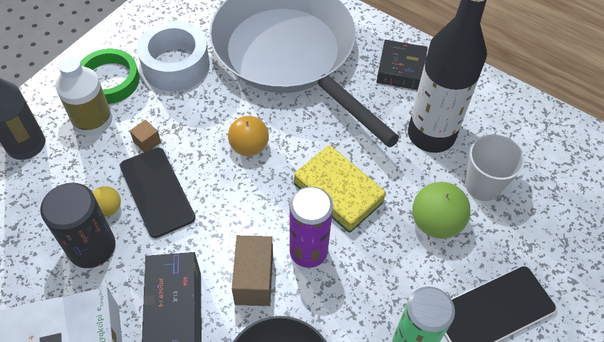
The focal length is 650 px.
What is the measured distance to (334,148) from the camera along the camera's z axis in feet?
3.161

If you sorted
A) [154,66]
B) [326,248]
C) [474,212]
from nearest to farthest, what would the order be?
[326,248]
[474,212]
[154,66]

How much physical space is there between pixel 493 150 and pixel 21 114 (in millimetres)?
673

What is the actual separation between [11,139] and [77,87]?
124mm

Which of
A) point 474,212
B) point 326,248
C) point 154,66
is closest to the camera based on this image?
point 326,248

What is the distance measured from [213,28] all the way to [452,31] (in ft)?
1.393

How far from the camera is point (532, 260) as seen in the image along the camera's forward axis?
2.961ft

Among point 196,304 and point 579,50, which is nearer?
point 196,304

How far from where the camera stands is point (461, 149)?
1.002 m

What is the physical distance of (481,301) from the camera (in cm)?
86.0

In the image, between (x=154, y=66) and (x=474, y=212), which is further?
(x=154, y=66)

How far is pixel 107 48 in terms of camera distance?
110.2 cm

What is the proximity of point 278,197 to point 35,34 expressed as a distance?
1.435 metres

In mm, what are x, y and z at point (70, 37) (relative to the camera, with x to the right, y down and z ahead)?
(-725, -419, 2040)

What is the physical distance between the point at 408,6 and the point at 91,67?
1.779ft

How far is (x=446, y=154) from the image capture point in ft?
3.267

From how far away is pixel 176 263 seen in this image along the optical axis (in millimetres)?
814

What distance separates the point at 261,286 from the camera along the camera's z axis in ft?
2.671

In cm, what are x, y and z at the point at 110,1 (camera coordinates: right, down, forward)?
(-62.6, -55.6, 213.0)

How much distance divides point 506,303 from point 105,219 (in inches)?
21.21

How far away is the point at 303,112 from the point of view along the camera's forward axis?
1035 millimetres

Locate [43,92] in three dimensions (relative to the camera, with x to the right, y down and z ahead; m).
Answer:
(-0.416, -0.126, 1.047)

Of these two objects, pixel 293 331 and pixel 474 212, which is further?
pixel 474 212
